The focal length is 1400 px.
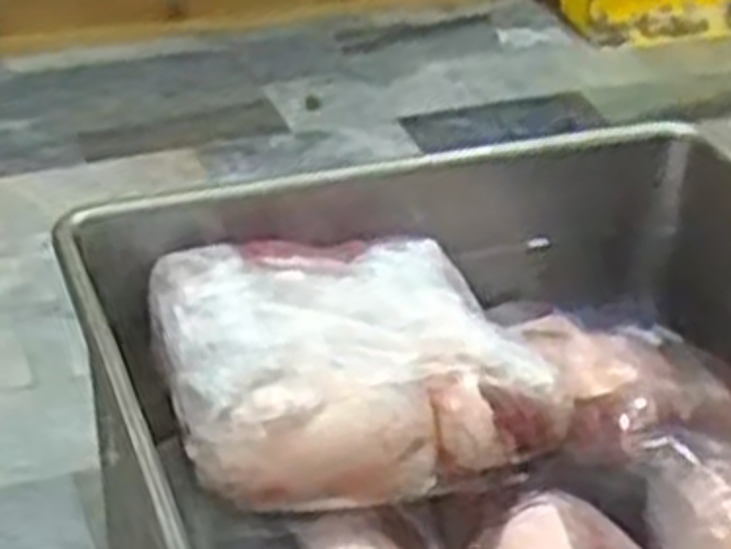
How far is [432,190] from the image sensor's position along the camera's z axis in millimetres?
1285

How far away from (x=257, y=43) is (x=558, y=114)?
60.4 cm

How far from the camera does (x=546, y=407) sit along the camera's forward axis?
1130 mm

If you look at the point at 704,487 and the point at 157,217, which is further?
the point at 157,217

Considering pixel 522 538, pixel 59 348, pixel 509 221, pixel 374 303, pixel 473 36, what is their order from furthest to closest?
1. pixel 473 36
2. pixel 59 348
3. pixel 509 221
4. pixel 374 303
5. pixel 522 538

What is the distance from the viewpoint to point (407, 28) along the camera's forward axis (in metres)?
2.784

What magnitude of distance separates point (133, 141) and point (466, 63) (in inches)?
25.96

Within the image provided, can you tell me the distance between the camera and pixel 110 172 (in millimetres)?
2404

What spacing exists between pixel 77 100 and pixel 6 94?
0.128 meters

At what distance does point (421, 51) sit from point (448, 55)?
0.055 m

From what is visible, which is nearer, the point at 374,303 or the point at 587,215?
the point at 374,303

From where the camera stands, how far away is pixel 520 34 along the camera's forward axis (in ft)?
9.051

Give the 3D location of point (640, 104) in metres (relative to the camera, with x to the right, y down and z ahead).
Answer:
(0.523, -0.323, 2.706)

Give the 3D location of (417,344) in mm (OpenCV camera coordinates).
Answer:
(42, 57, 1129)

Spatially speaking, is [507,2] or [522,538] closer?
[522,538]

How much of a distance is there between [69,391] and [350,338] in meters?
0.932

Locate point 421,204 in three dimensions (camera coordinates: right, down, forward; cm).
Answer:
(5.1, -6.4, 128.4)

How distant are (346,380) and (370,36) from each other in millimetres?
1752

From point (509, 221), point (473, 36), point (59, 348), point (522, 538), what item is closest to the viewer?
point (522, 538)

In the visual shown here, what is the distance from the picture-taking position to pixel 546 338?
4.060ft

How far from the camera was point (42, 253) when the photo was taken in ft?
7.014

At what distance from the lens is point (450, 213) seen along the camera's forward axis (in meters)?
1.293

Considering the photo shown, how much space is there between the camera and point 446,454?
43.83 inches
